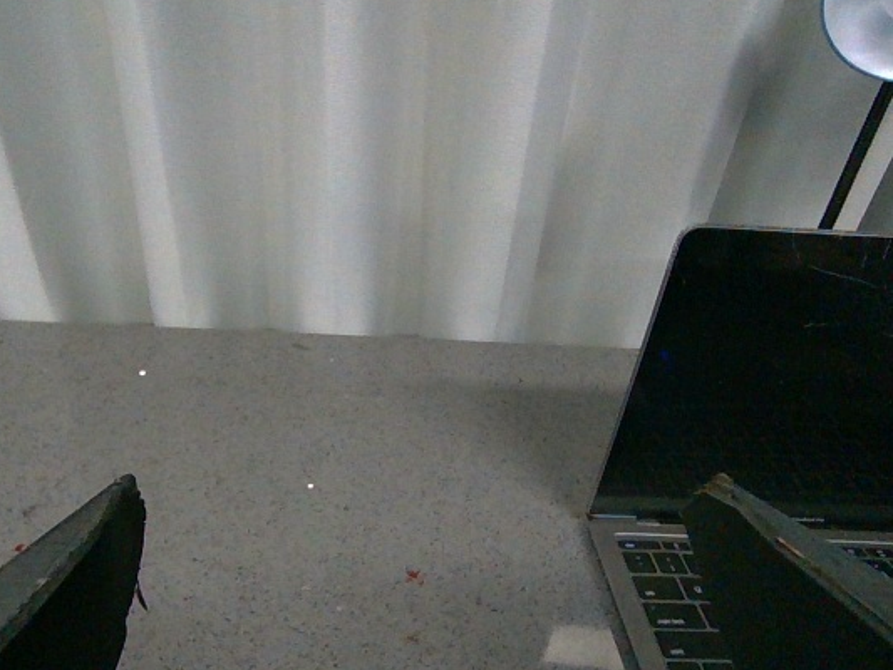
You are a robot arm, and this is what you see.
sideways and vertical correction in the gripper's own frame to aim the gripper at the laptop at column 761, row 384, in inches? right 8.6 in, then down 5.0 in
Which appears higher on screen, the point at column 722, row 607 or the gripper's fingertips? the gripper's fingertips
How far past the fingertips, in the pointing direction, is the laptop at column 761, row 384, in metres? 0.237 m
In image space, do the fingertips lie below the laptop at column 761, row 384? yes
